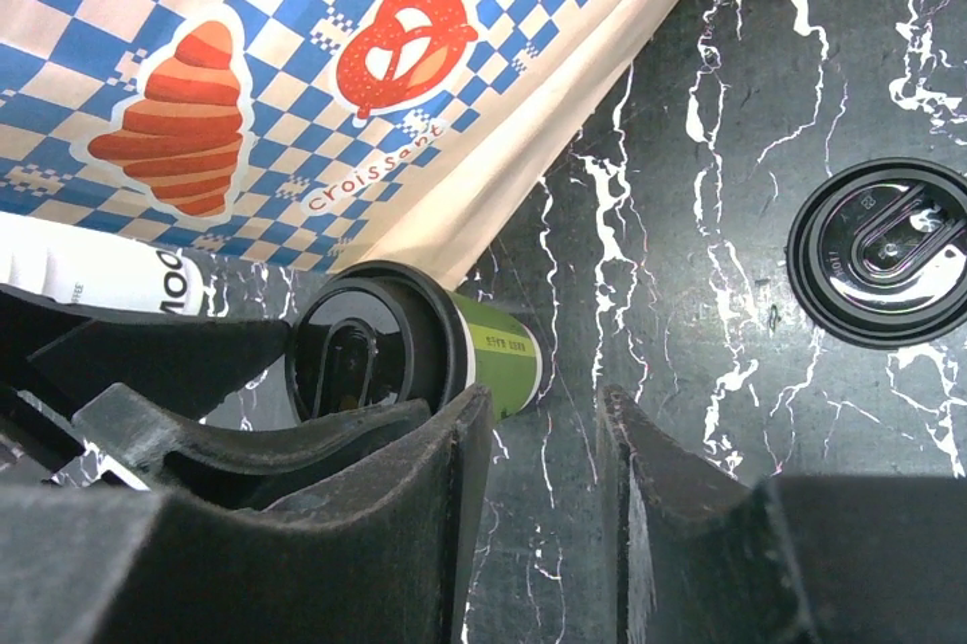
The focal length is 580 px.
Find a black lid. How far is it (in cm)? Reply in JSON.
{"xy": [895, 231], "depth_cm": 26.0}
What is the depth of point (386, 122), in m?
0.22
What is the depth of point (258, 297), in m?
0.42
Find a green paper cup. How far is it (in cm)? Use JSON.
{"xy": [396, 341], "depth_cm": 22.4}
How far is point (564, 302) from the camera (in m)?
0.33
